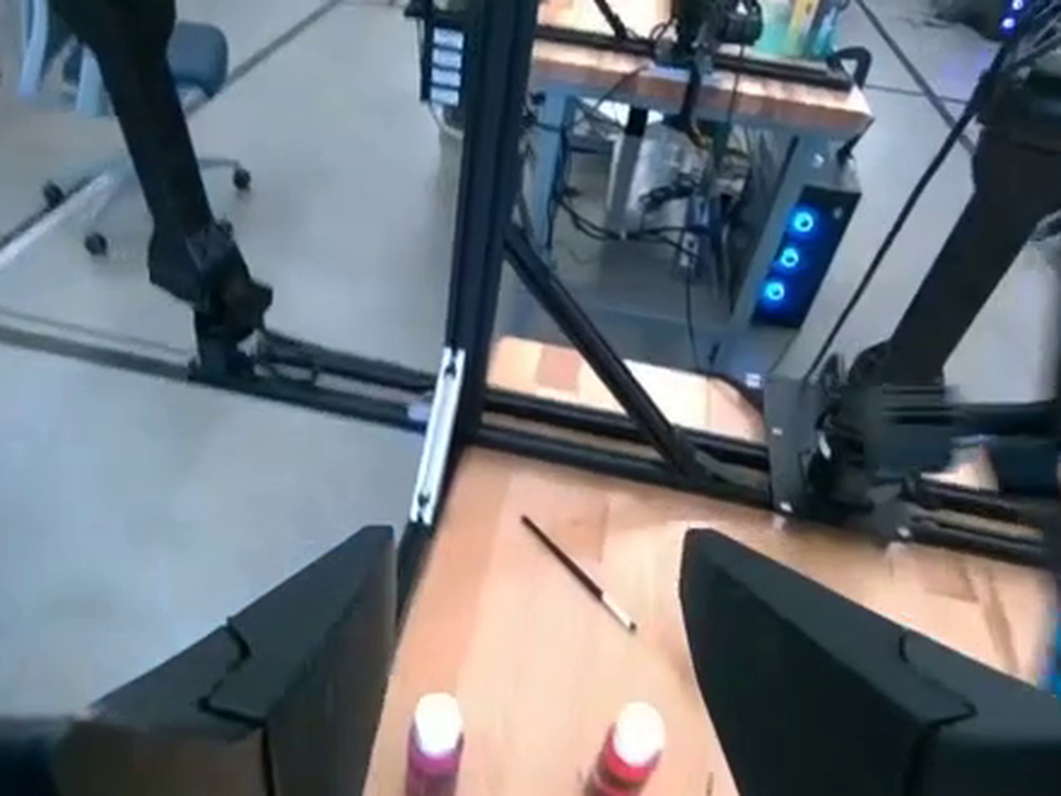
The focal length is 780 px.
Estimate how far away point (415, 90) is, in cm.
379.5
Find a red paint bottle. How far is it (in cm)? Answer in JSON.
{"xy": [635, 739], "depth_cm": 45.0}
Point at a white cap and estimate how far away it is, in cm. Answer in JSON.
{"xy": [437, 712], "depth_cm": 44.7}
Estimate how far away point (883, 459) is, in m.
0.311
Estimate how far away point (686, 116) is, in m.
1.716
